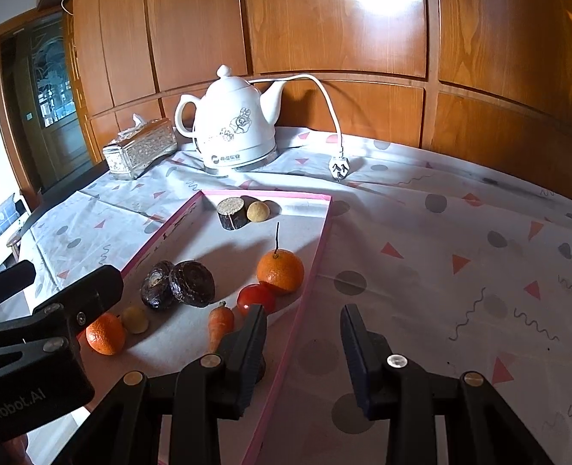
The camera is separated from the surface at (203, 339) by 199 millimetres.
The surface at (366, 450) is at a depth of 119 millimetres.
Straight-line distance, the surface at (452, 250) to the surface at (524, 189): 267 millimetres.
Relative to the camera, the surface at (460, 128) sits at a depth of 369 millimetres.
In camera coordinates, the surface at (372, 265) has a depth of 251 millimetres.
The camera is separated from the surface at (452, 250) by 260 millimetres.
